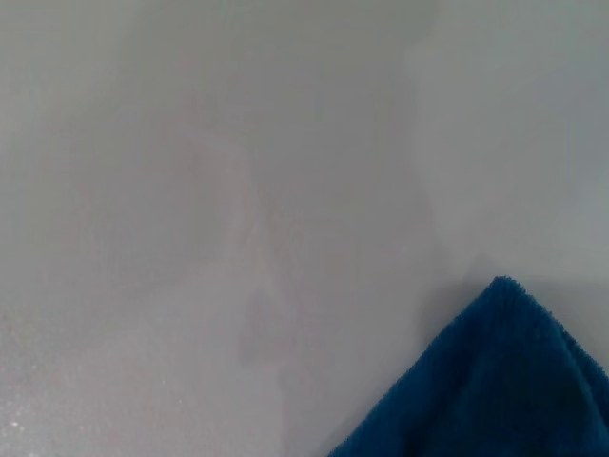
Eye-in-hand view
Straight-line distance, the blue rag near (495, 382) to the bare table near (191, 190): 11 cm.
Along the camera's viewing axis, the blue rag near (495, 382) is 18 cm out.
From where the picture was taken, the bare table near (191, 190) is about 18 cm away.
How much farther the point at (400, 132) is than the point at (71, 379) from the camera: 3 cm.
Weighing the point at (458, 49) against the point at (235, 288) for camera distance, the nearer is the point at (235, 288).
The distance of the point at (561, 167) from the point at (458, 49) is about 6 cm.
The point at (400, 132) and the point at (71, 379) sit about 13 cm from each other.
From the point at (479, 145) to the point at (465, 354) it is 7 cm.
